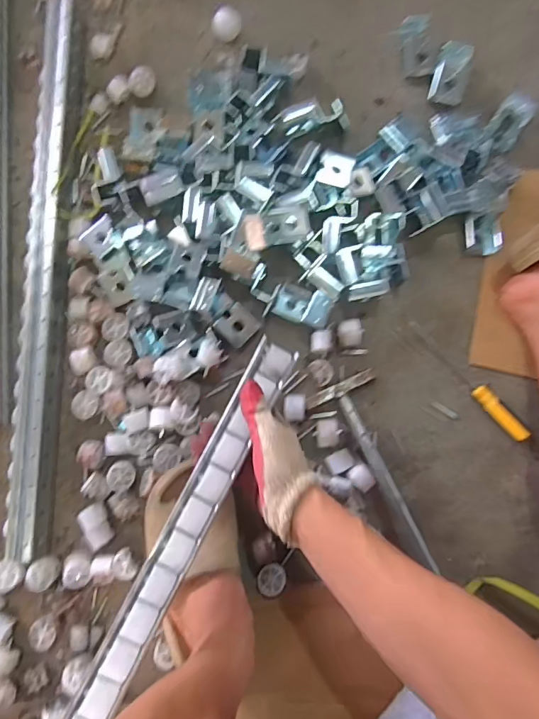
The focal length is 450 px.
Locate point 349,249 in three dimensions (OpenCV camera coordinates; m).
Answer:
(0.111, -0.152, 0.622)

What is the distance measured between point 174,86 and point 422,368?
58.7 centimetres

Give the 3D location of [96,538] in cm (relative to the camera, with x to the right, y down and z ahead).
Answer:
(-22.8, 23.7, 59.4)

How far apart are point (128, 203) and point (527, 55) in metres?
0.646

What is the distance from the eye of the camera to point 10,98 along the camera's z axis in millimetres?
691

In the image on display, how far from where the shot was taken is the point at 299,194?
2.104 feet

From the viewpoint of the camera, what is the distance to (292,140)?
0.669 meters

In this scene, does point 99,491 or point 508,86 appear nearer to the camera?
point 99,491

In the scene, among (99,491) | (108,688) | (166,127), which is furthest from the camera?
(166,127)

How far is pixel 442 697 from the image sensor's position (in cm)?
32.2

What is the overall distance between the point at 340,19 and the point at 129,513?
0.840 meters

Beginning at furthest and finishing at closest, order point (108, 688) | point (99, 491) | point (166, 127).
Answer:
point (166, 127)
point (99, 491)
point (108, 688)

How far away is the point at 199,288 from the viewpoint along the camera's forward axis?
61.4 cm

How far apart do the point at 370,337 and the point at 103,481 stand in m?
0.419

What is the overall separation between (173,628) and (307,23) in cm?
92.0

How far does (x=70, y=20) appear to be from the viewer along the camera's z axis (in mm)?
674

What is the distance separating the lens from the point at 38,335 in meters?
0.609

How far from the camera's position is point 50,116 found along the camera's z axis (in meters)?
0.660

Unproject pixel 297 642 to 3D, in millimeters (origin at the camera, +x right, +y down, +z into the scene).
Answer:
(35, 352, 559)

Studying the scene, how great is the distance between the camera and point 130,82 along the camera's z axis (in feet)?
2.226

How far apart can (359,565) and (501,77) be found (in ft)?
2.396

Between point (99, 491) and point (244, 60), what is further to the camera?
point (244, 60)

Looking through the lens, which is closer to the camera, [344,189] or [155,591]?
[155,591]
